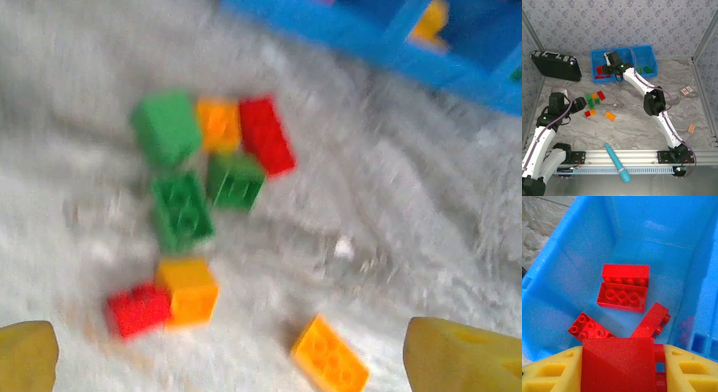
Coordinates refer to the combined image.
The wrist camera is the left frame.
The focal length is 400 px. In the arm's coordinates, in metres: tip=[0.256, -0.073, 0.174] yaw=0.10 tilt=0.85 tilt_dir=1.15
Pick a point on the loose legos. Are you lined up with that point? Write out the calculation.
Loose legos: pixel (198, 210)
Spot straight below the gripper: (85, 316)
Offset right in the picture ≈ 0.062 m
Offset up in the picture ≈ 0.067 m
Picture right, in the arm's axes = (cos(yaw), sin(yaw)) = (cos(0.10), sin(0.10)) = (0.995, 0.100)
Picture up, in the arm's axes = (-sin(yaw), cos(yaw)) = (-0.100, 0.995)
Move = offset right × picture right + offset up × picture up = 0.062 × (0.995, 0.100) + 0.067 × (-0.100, 0.995) = (0.055, 0.073) m
Goal = tip + move = (0.256, -0.073) + (0.055, 0.073) = (0.311, 0.000) m
Distance to move = √(0.055² + 0.073²) = 0.091 m
Lined up (within 0.02 m)? 0.091 ≥ 0.02, so no
